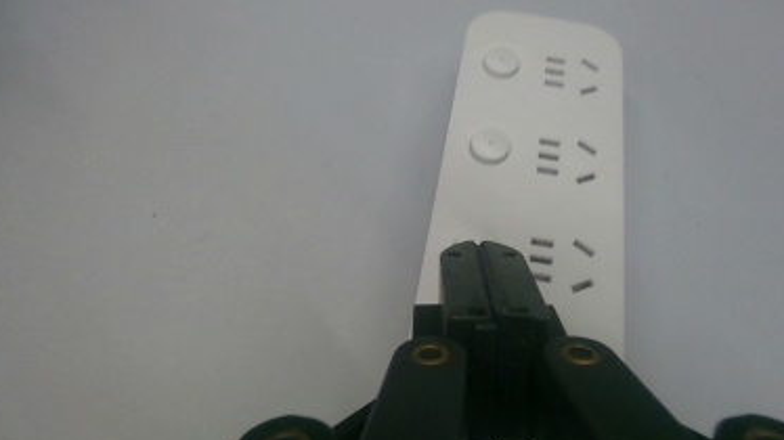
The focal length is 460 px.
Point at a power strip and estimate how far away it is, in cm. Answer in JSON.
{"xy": [529, 191], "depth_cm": 16.1}
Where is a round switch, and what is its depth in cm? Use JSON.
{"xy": [502, 59], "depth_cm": 18.2}
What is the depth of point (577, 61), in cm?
18.6
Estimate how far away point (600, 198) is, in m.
0.16
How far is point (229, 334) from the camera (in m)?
0.17
